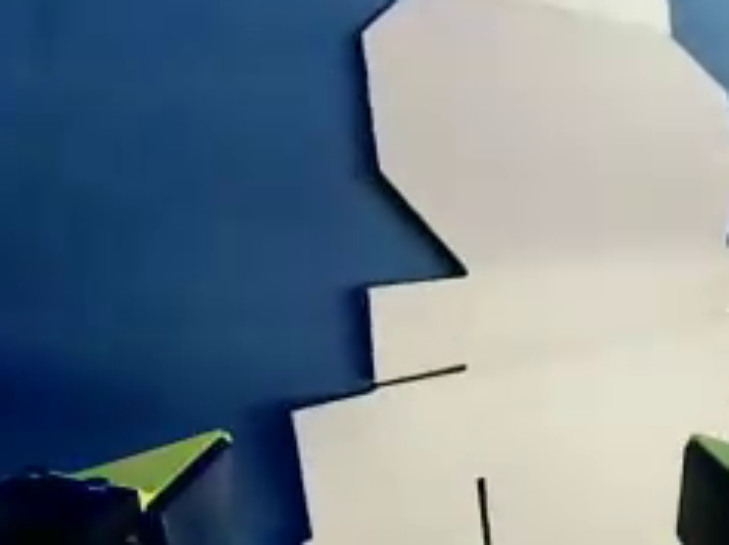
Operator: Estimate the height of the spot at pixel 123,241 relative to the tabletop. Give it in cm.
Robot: 0.0cm
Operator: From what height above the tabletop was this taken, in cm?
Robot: 21.3cm
